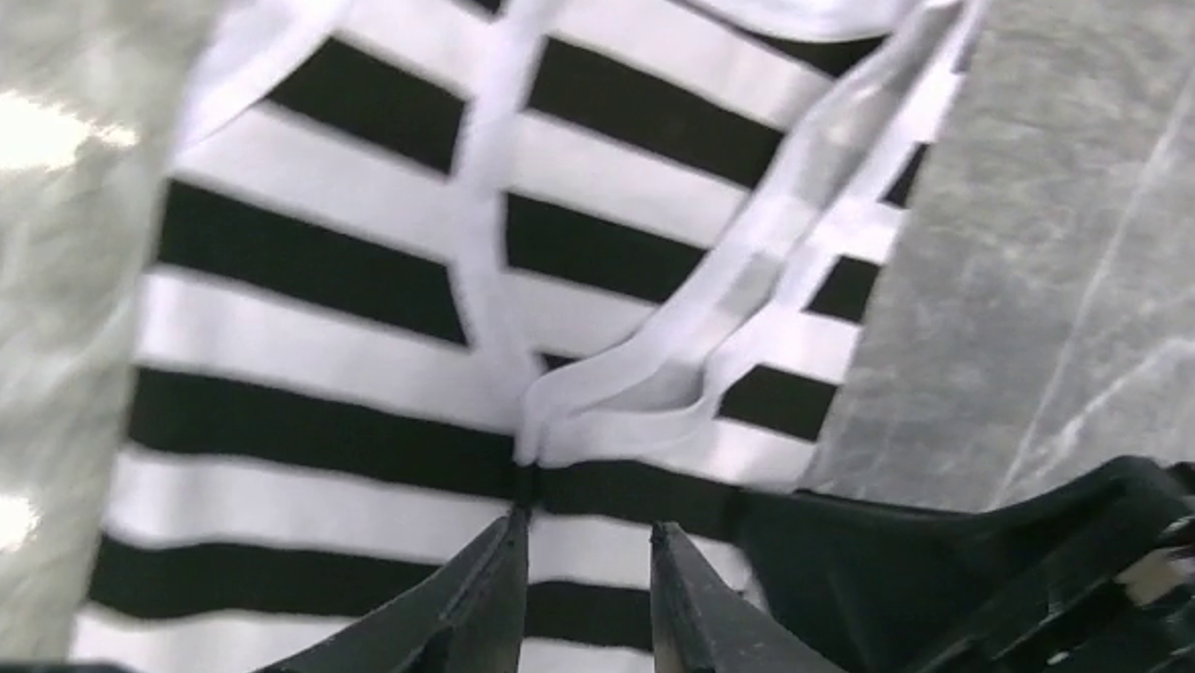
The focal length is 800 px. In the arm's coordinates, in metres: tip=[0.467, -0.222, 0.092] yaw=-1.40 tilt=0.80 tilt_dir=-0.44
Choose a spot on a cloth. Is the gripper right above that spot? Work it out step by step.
Cloth: at (555, 212)
Going straight down, the gripper lands at: (460, 448)
Offset right in the picture ≈ 0.028 m
Offset up in the picture ≈ 0.060 m
Picture right, in the arm's axes = (cos(yaw), sin(yaw)) = (cos(-1.40), sin(-1.40)) = (0.170, -0.985)
Picture up, in the arm's axes = (-sin(yaw), cos(yaw)) = (0.985, 0.170)
Move = offset right · picture right + offset up · picture up = 0.028 · (0.170, -0.985) + 0.060 · (0.985, 0.170) = (0.064, -0.017) m
Goal = tip + move = (0.467, -0.222) + (0.064, -0.017) = (0.531, -0.239) m
Length of the move = √(0.064² + (-0.017)²) = 0.066 m
Lined up (within 0.02 m)? 0.066 ≥ 0.02, so no
